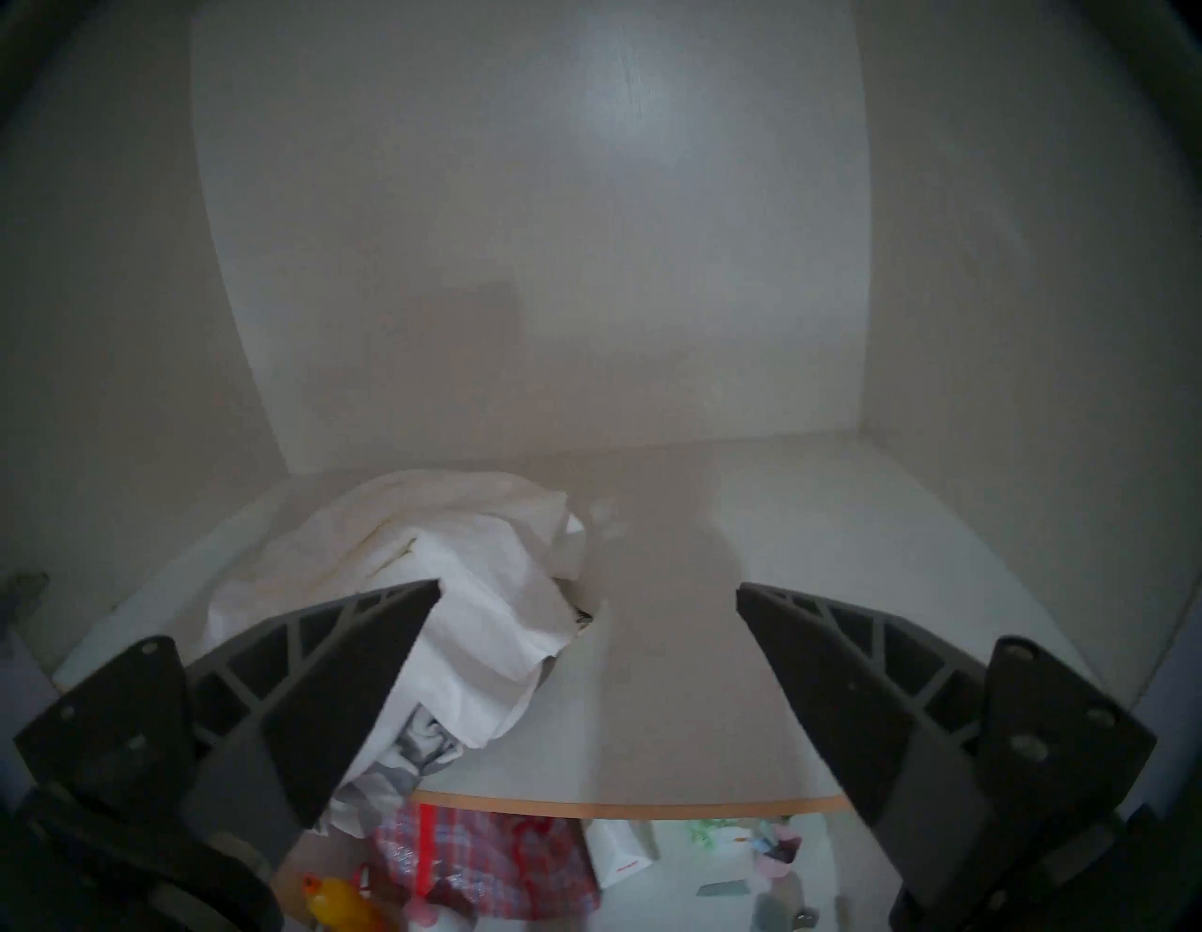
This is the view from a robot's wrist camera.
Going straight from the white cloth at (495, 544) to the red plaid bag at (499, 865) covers 73.6cm.
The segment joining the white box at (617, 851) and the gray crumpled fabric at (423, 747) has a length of 73.8cm.
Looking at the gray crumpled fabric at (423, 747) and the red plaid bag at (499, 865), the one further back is the red plaid bag.
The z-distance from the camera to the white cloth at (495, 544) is 28.3cm.
